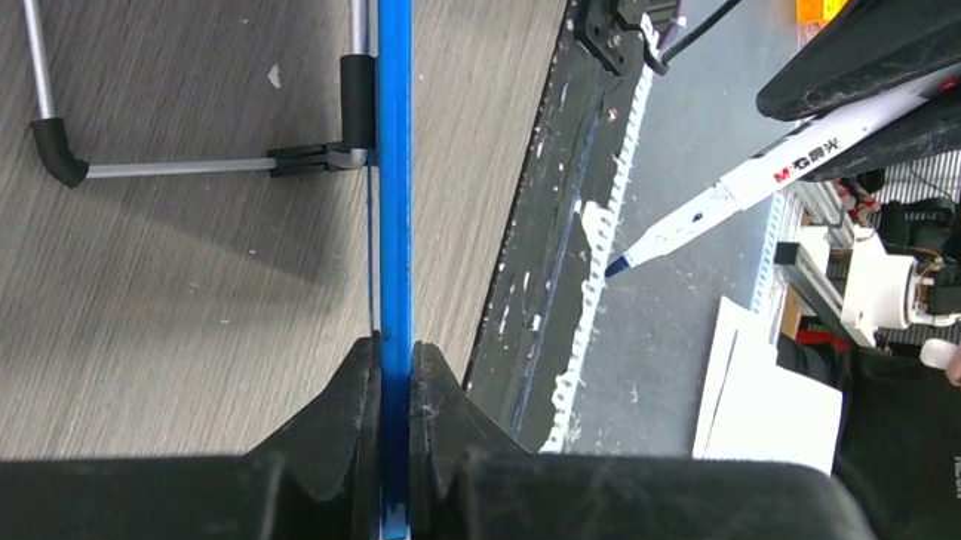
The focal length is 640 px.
Please say whether the marker seen at (825, 138) lies to the right of the robot's hand. yes
how far in front of the tool tip is the marker seen at (825, 138), along the approach
I need it in m. Answer in a sentence. Measured along the approach axis, the fingertips are short of the marker seen at (825, 138) by 0.034 m.
